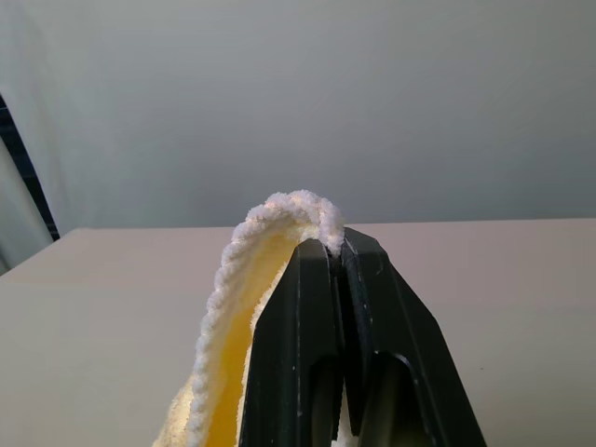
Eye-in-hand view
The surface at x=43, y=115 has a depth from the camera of 95.8 cm.
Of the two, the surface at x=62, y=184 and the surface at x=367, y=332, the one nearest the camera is the surface at x=367, y=332.
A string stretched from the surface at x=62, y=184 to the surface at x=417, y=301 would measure 121.5 cm.
